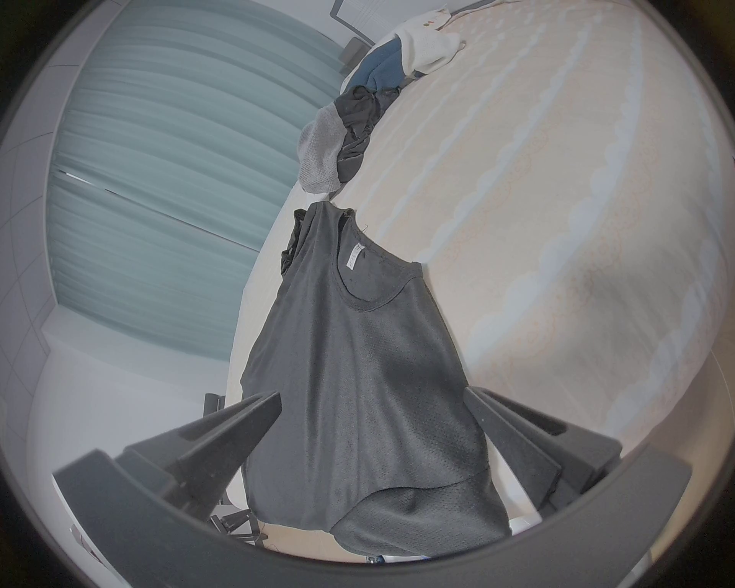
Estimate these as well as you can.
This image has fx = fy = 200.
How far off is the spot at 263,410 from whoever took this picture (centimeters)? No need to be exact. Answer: About 7 centimetres from the camera.
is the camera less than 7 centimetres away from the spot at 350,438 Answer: No
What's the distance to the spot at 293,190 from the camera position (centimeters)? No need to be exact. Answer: Close to 105 centimetres.
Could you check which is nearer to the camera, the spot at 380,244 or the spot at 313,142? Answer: The spot at 380,244 is closer.
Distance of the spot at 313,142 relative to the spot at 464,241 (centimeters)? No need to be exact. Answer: About 34 centimetres, straight-line.
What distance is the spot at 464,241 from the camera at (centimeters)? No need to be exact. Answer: 13 centimetres.
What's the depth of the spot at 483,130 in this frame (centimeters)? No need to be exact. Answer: It's roughly 14 centimetres from the lens.
